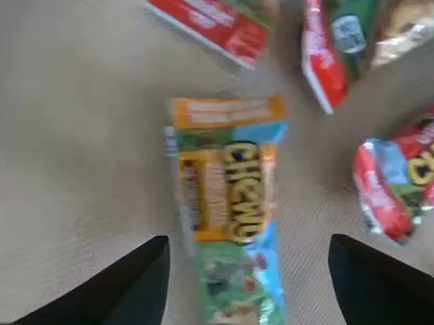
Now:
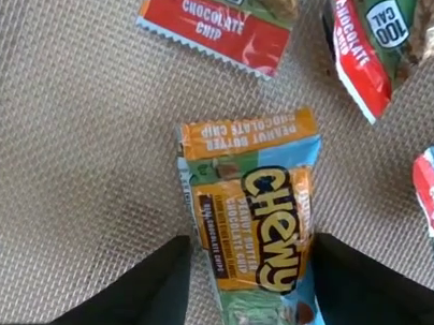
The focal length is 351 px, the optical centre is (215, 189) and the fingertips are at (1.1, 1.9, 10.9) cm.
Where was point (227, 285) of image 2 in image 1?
[200, 236]
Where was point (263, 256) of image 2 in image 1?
[232, 213]
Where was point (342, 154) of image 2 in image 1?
[301, 136]
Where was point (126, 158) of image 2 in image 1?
[120, 117]
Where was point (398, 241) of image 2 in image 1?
[339, 213]
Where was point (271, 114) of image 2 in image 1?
[248, 97]
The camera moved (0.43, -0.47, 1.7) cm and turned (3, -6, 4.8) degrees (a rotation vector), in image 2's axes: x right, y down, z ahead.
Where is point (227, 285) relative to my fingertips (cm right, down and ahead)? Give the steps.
In image 1: (200, 236)
Lens distortion: small
With the camera's turn undone = (200, 236) rotated by (-3, 6, -4.8) degrees = (242, 255)
Shift in y = 255 - 285 = -30 px
Pixels from centre = 255 - 189 = 66 px
Depth = (focal length · move down - pixels from centre · move ahead) / shift = (351 · (-0.47) - 66 · 1.7) / (-30) = (-164.97 - 112.2) / (-30) = -277.17 / (-30) = 9.2 cm
Right of the camera = (x - centre x) · depth / focal length = (227 - 215) · 9.2 / 351 = 0.3 cm
Down from the camera = (y - centre y) · depth / focal length = (285 - 189) · 9.2 / 351 = 2.5 cm
Offset = (right, down, depth) - fingertips = (0.3, 2.5, 9.2) - (1.1, 1.9, 10.9) = (-0.8, 0.6, -1.7) cm
Between the fingers? yes
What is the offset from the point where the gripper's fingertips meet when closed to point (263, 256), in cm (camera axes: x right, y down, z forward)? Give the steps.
In image 1: (232, 213)
Lens distortion: small
With the camera's turn undone = (232, 213) rotated by (-3, 6, -4.8) degrees = (272, 229)
Shift in y = 229 - 256 = -27 px
Pixels from centre = 229 - 189 = 40 px
Depth = (focal length · move down - pixels from centre · move ahead) / shift = (351 · (-0.47) - 40 · 1.7) / (-27) = (-164.97 - 68) / (-27) = -232.97 / (-27) = 8.6 cm
Right of the camera = (x - centre x) · depth / focal length = (263 - 215) · 8.6 / 351 = 1.2 cm
Down from the camera = (y - centre y) · depth / focal length = (256 - 189) · 8.6 / 351 = 1.6 cm
Offset = (right, down, depth) - fingertips = (1.2, 1.6, 8.6) - (1.1, 1.9, 10.9) = (0.1, -0.3, -2.3) cm
Between the fingers? yes
